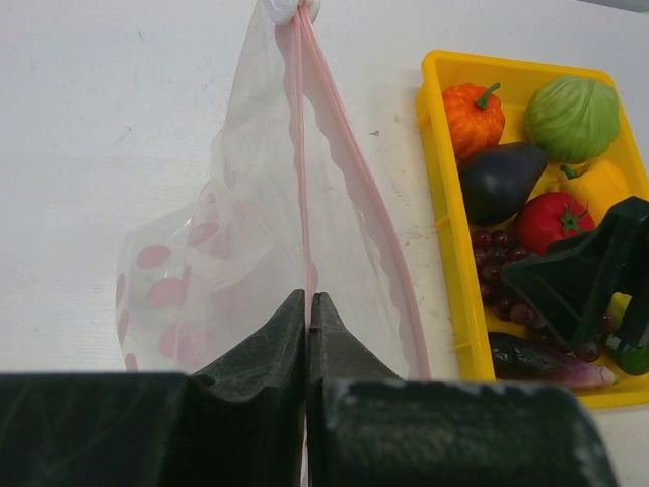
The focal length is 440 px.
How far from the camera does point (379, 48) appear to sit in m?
0.54

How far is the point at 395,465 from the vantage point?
2.9cm

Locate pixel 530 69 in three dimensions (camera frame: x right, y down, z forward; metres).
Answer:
(0.234, -0.197, 0.494)

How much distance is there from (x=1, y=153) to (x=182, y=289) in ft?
0.68

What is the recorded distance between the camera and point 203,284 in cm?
36.4

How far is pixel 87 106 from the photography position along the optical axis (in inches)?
16.77

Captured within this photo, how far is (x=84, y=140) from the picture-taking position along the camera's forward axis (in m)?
0.41

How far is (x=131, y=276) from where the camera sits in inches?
14.85

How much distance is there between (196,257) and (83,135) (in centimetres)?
16.7

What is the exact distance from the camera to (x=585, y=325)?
0.882ft

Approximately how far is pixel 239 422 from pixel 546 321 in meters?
0.30

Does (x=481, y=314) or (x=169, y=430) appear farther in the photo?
(x=481, y=314)

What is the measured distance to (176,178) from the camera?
421mm

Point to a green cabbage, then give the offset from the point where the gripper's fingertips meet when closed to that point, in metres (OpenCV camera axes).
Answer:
(572,117), offset (0.269, -0.153, 0.315)

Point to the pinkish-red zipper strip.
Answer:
(298, 152)

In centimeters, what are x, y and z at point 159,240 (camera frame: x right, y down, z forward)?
(-14.7, -0.2, 39.3)

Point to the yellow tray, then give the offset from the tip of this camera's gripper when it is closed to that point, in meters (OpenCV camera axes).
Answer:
(453, 254), offset (0.128, -0.008, 0.271)

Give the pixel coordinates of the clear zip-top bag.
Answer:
[204,264]

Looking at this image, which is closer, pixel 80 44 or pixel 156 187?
pixel 156 187

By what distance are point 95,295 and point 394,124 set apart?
35.3 cm

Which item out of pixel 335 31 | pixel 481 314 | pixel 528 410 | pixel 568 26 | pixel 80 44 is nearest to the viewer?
pixel 528 410
